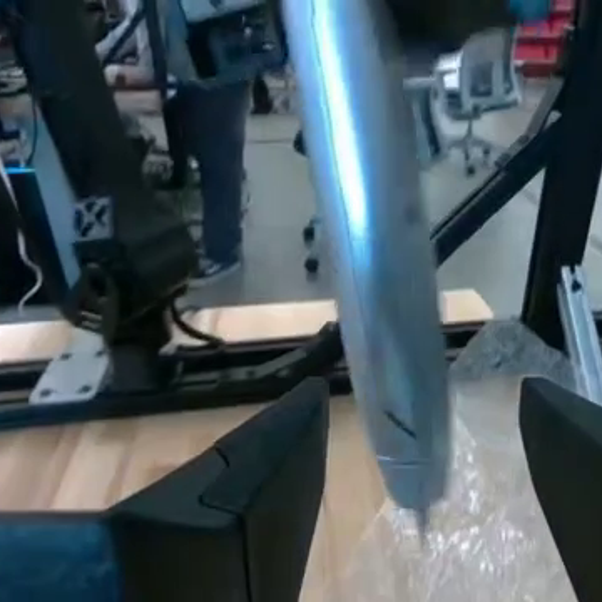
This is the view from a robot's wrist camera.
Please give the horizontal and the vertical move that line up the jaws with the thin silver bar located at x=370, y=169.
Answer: left by 0.013 m; up by 0.042 m
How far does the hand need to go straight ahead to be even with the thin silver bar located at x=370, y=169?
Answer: 0.034 m
